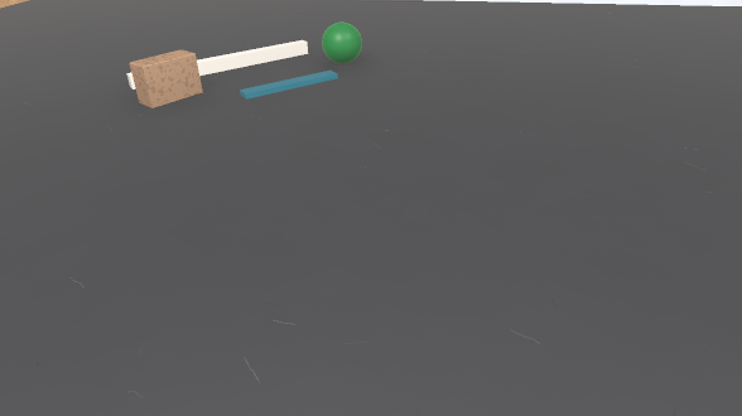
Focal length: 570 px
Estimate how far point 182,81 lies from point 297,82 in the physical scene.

about 0.10 m

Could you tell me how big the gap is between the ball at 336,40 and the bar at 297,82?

about 0.02 m

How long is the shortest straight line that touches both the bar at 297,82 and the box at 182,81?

about 0.04 m

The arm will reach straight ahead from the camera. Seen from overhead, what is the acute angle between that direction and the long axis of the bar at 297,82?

about 59 degrees

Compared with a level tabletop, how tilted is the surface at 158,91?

about 90 degrees

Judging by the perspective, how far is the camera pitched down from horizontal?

about 31 degrees

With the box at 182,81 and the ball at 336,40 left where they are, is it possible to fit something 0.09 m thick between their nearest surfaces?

yes

